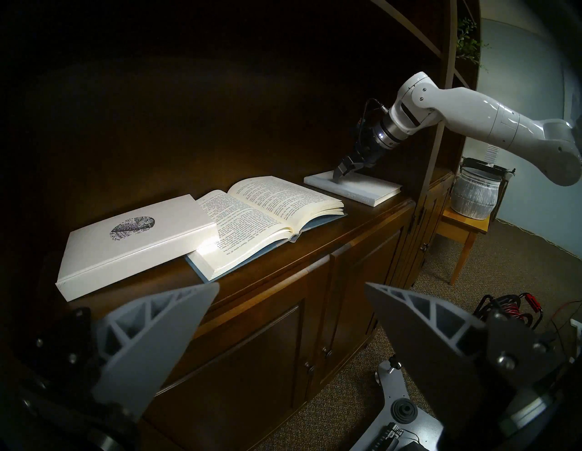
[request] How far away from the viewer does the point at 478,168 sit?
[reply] 1.326m
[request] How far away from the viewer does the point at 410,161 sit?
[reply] 0.624m
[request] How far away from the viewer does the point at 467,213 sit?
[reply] 1.245m
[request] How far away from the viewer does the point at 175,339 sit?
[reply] 0.079m
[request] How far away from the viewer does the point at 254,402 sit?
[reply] 0.416m
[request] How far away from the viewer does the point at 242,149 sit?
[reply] 0.520m
